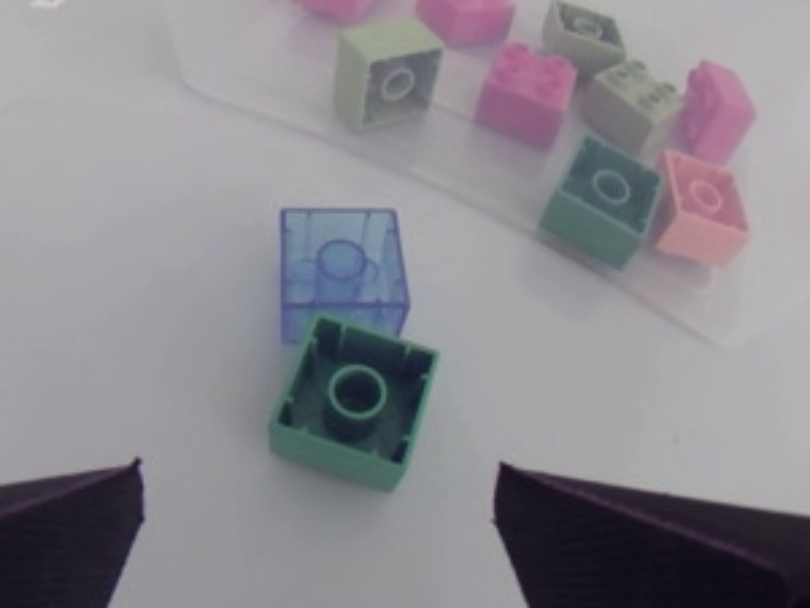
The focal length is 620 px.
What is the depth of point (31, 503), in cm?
6.7
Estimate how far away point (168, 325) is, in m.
0.17
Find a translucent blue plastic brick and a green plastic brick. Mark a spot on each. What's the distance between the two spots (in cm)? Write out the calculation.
Translucent blue plastic brick: at (349, 274), depth: about 15.4 cm
Green plastic brick: at (357, 409), depth: about 14.6 cm
Gap across the image: about 3.3 cm
Depth gap = 15.4 - 14.6 = 0.8 cm
Distance = sqrt(gap across the image^2 + depth gap^2) = sqrt(3.3^2 + 0.8^2) = 3.4 cm
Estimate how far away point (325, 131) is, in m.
0.21
